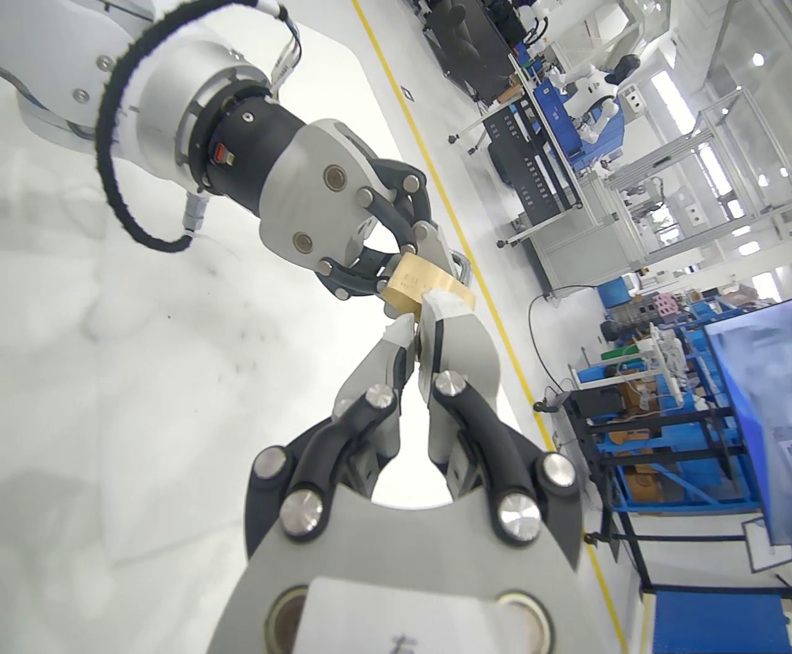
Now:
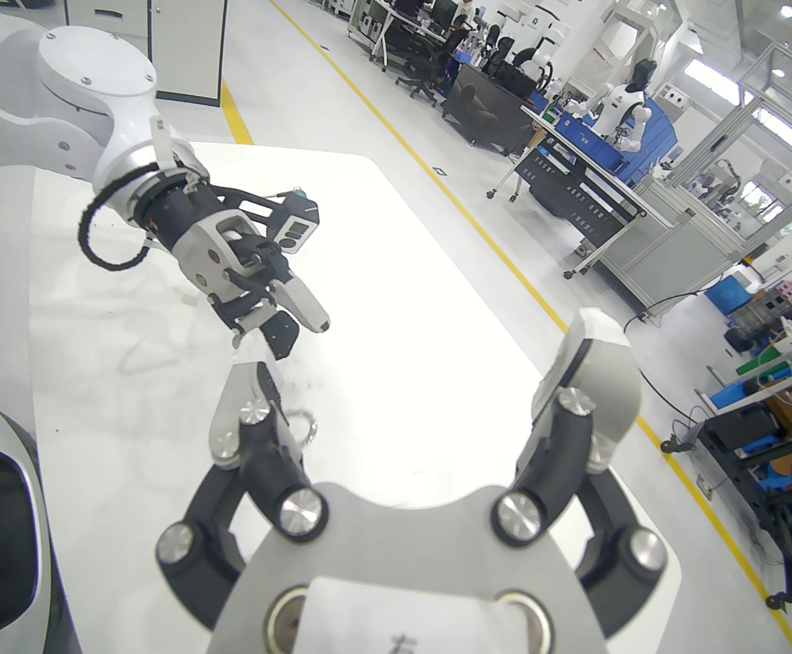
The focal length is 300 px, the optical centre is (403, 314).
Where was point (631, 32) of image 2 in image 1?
[622, 19]
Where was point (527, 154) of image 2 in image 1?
[498, 109]
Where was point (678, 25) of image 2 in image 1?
[664, 31]
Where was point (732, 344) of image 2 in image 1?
[604, 333]
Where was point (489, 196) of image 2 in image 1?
[450, 140]
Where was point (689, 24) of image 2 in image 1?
[673, 34]
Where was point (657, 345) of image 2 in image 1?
[550, 322]
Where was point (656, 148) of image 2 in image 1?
[603, 144]
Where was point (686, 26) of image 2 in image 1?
[670, 36]
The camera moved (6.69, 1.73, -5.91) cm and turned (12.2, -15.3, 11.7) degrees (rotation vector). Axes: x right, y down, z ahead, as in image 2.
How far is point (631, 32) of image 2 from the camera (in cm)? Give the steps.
In image 1: (622, 19)
Lens distortion: too large to triangulate
Estimated depth ~ 413.0 cm
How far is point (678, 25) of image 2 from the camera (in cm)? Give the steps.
In image 1: (664, 31)
Lens distortion: too large to triangulate
Estimated depth ~ 391.4 cm
